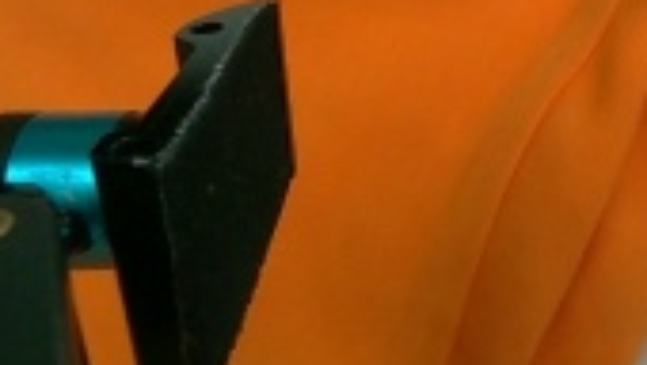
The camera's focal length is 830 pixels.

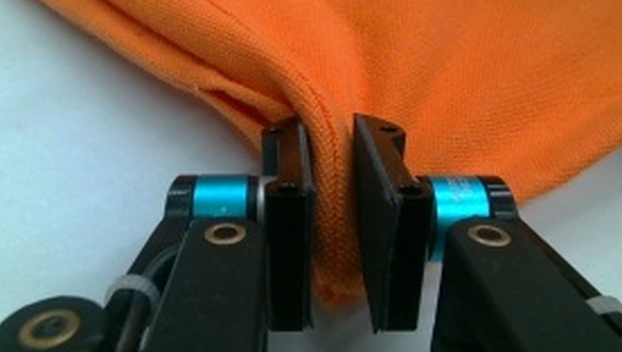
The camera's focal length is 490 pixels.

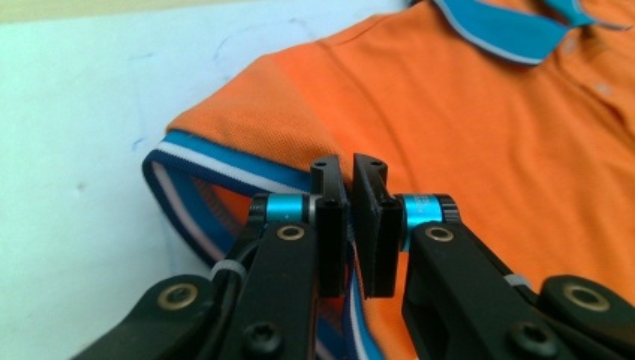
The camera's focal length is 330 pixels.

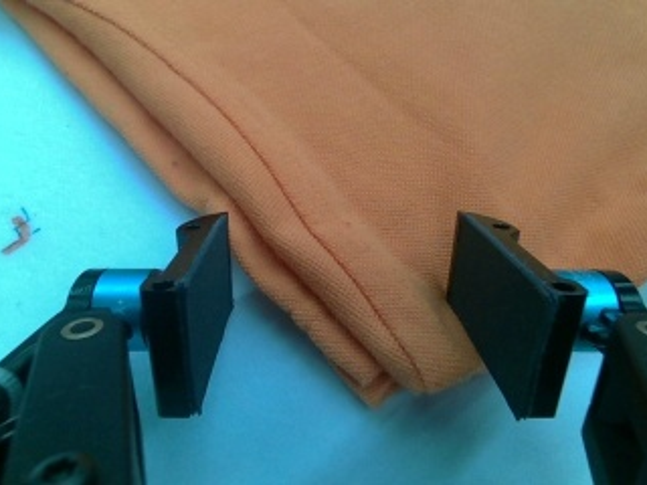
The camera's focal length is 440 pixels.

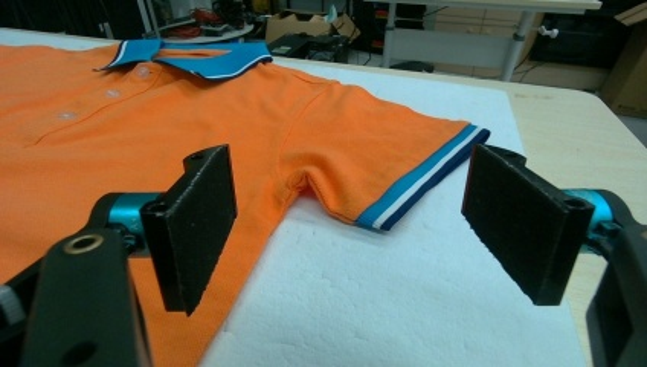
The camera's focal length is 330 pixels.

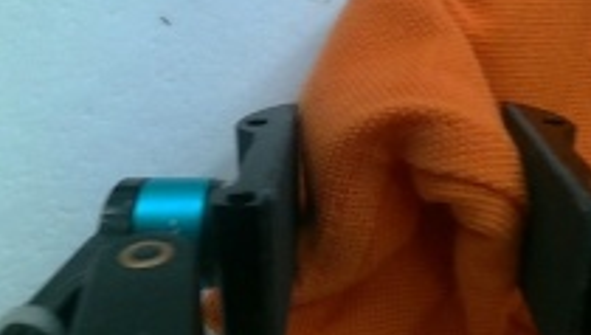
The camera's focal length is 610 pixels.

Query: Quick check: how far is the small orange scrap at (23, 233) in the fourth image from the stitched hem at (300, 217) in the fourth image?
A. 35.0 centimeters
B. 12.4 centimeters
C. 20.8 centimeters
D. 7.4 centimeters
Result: D.
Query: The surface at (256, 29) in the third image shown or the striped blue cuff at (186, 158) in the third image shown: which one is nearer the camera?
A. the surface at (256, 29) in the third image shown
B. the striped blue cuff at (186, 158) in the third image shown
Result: B.
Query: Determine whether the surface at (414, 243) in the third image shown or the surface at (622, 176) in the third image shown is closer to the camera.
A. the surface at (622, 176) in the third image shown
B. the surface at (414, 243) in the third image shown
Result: B.
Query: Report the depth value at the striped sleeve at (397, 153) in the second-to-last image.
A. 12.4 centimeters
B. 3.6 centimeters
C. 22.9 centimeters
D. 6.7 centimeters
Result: C.
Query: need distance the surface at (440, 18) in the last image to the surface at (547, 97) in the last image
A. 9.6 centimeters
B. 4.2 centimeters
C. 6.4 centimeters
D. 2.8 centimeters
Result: D.
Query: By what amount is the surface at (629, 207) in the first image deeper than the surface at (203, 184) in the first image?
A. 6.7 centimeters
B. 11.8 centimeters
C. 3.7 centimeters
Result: A.
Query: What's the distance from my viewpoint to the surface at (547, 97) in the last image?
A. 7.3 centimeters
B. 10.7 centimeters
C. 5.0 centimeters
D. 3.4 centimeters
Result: B.
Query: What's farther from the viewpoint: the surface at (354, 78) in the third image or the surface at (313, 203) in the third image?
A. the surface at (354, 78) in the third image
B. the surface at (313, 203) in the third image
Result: A.
